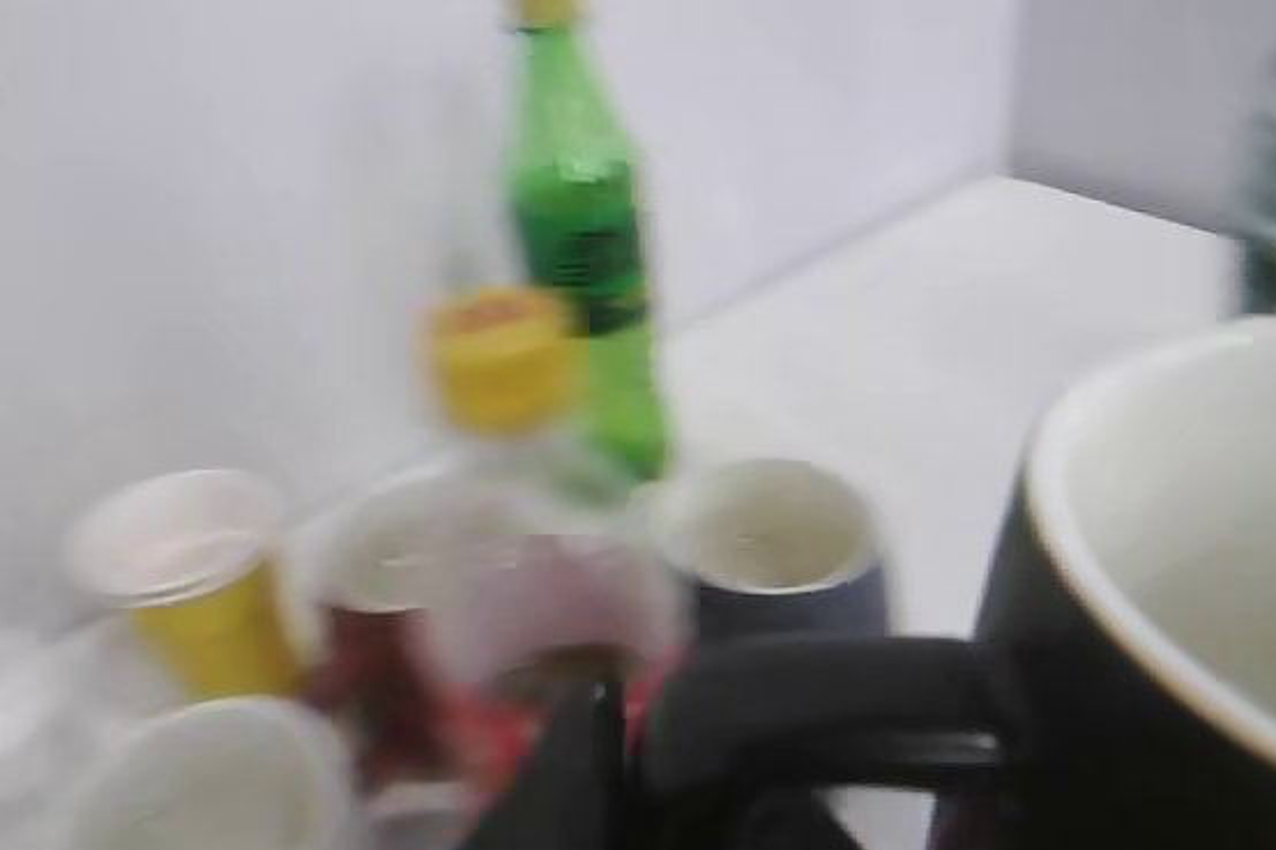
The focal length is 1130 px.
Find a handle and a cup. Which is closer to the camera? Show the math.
Handle: pixel (781, 710), depth ≈ 8.0 cm
Cup: pixel (173, 549), depth ≈ 43.2 cm
Comparison: 8.0 < 43.2
Closer: handle
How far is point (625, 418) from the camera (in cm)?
54.2
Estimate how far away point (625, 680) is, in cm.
24.8
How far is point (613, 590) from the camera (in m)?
0.244
